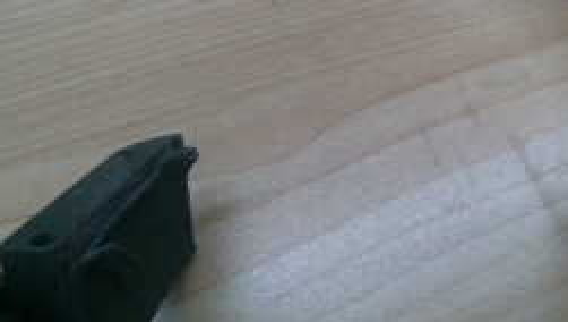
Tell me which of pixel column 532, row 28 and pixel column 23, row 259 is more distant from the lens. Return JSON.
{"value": "pixel column 532, row 28"}
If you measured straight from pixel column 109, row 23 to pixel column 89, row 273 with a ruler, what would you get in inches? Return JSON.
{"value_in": 3.4}
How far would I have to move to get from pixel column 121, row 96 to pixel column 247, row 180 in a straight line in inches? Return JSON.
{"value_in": 1.5}
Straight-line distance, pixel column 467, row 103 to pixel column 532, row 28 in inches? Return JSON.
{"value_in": 1.2}
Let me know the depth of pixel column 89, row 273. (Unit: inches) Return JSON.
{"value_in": 2.6}
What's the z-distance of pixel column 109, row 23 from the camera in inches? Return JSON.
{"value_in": 5.2}
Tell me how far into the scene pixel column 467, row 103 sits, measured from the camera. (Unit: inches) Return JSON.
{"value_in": 4.4}
